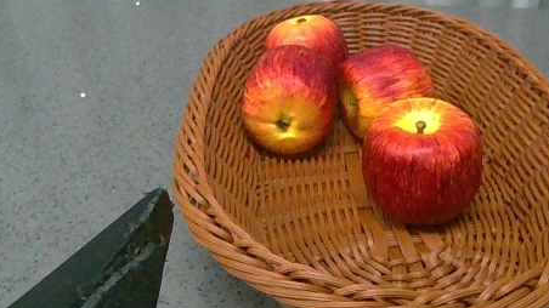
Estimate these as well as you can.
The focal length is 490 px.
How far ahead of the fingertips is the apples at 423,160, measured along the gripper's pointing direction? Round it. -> 0.12 metres.
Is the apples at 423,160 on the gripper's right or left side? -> Right.
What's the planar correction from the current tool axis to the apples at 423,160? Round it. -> Right 0.04 metres, down 0.08 metres.
